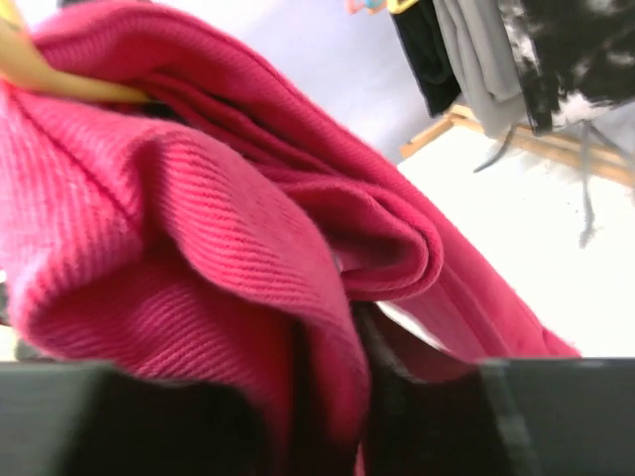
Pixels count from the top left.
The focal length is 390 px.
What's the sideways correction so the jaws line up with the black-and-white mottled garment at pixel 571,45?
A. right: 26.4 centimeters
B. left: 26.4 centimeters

A

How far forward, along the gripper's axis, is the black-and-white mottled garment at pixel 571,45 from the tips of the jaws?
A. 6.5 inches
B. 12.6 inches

B

